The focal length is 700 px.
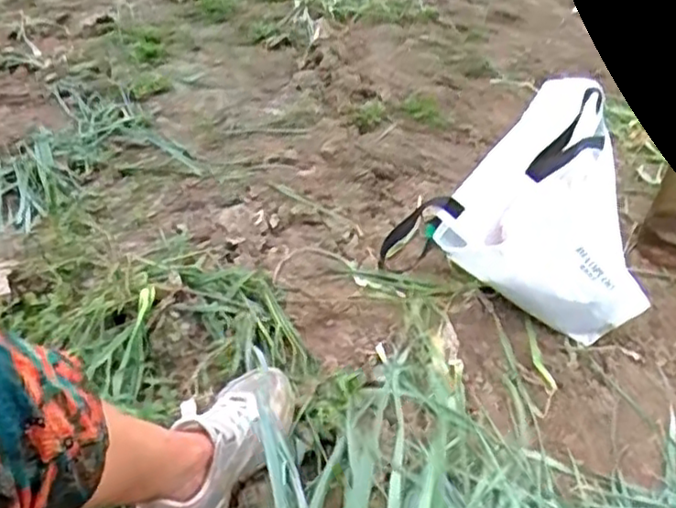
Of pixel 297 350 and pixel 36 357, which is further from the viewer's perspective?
pixel 297 350

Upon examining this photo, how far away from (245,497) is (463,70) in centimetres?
117.0

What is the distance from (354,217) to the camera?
1.202m

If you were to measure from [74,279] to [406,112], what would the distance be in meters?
0.758

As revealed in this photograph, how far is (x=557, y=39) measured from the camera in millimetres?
1771

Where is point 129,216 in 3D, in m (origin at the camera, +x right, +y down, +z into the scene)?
(-0.357, -0.064, 1.198)

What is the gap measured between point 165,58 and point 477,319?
0.944 metres

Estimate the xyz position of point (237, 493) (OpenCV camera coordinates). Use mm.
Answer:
(-115, 275, 801)

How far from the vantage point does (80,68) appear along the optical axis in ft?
4.794

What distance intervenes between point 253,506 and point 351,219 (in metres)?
0.544

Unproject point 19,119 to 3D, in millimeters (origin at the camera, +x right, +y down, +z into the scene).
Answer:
(-647, -273, 1420)

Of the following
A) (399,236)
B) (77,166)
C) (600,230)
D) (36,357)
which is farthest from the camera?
(77,166)

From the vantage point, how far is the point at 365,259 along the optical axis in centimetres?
110.0

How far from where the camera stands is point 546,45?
1742mm

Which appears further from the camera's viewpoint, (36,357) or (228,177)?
(228,177)

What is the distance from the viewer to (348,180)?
1277 mm

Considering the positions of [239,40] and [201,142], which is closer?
[201,142]

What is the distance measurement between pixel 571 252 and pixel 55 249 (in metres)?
0.759

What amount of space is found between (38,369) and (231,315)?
488mm

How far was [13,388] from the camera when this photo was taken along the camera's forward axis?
0.428 meters

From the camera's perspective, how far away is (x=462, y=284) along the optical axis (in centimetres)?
109.2

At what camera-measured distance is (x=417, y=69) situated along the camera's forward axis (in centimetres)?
161.9

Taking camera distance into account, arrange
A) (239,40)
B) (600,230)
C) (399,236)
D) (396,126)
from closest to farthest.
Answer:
(600,230) < (399,236) < (396,126) < (239,40)
